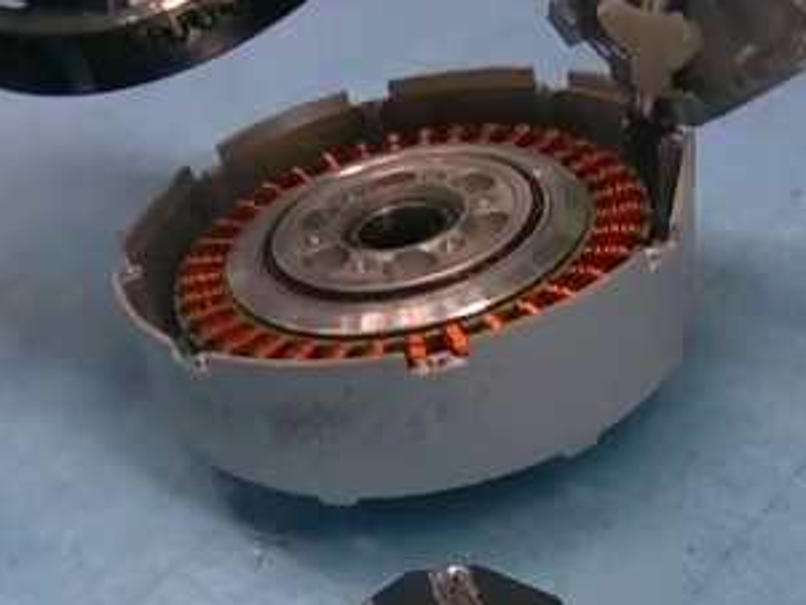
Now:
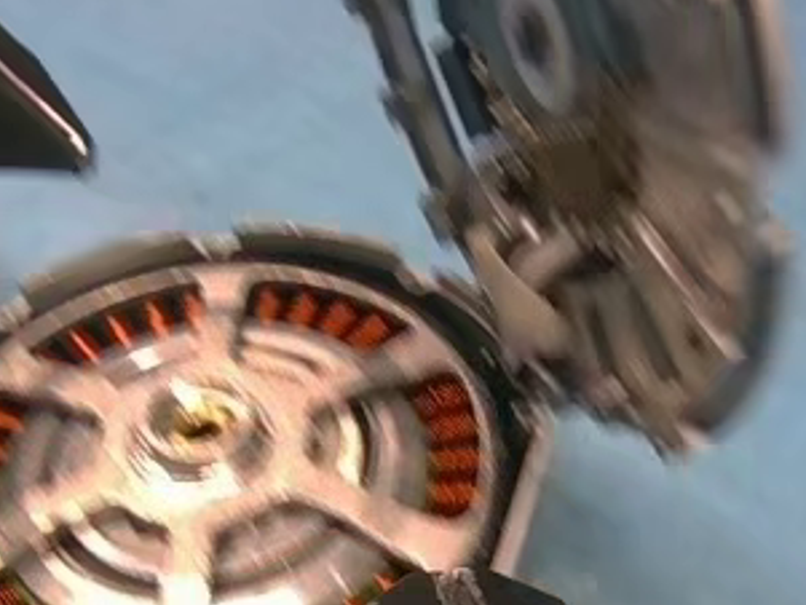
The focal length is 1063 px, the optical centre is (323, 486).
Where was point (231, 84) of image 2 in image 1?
[338, 62]
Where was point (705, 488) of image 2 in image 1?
out of view
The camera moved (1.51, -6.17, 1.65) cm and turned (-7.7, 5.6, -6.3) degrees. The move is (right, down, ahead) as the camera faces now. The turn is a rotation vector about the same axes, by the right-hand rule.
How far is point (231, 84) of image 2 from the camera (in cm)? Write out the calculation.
Same point in image 1: (338, 62)
Lens distortion: small
Without the rotation = (338, 62) rotated by (7.7, -5.6, 6.3) degrees = (289, -116)
Parallax in y = -116 - 84 = -200 px
Pixels from centre = -116 - 486 = -602 px
Depth = (focal length · move down - pixels from centre · move ahead) / parallax = (1063 · (-6.17) - (-602) · 1.65) / (-200) = (-6558.71 - (-993.3)) / (-200) = -5565.41 / (-200) = 27.8 cm
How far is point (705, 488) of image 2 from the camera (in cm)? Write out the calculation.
Same point in image 1: out of view, so can't triangulate
Depth by eye ≈ 17.6 cm
